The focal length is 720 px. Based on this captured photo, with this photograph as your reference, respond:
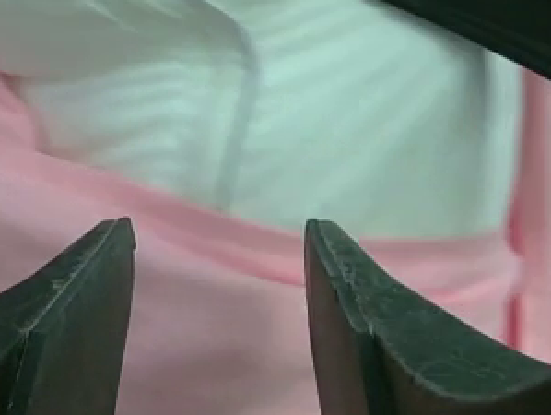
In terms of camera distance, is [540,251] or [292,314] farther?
[540,251]

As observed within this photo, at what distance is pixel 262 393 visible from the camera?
0.203m

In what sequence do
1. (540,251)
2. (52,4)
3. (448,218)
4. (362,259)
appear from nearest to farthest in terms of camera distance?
1. (362,259)
2. (52,4)
3. (448,218)
4. (540,251)

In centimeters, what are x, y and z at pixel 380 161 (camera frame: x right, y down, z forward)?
(2.9, -1.3, 20.1)

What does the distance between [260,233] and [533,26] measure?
8.4cm

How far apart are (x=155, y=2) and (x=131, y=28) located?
12mm

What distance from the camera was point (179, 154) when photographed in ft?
0.629

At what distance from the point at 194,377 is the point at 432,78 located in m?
0.105

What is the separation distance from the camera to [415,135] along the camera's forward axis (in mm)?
203

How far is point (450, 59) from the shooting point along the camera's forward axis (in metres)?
0.200

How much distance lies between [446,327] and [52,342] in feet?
0.170

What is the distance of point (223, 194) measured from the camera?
0.631 feet

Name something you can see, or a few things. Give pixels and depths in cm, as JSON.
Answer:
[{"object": "bare pillow", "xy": [279, 15], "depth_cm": 18.4}]

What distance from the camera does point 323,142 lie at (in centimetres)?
19.3

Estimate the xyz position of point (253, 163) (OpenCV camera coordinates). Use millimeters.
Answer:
(-6, -12, 190)

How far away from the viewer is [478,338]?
0.086m

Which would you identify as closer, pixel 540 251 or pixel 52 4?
pixel 52 4

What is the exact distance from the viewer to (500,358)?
0.080 m
